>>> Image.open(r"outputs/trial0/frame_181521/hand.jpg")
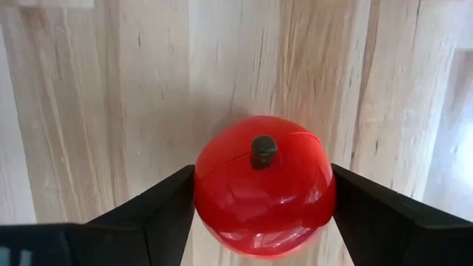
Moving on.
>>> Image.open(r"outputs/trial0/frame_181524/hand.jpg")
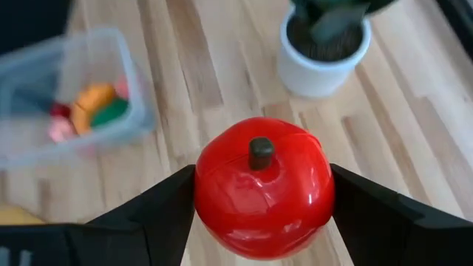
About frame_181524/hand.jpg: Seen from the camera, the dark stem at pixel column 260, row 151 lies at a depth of 7.4 cm.
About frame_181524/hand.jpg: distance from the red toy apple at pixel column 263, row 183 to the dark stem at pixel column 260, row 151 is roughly 1.3 cm
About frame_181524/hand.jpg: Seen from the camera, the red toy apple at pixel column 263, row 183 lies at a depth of 8.0 cm.
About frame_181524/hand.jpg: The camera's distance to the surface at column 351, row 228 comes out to 8.3 cm.
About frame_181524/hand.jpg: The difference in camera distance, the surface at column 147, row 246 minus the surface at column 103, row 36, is -19.9 cm.
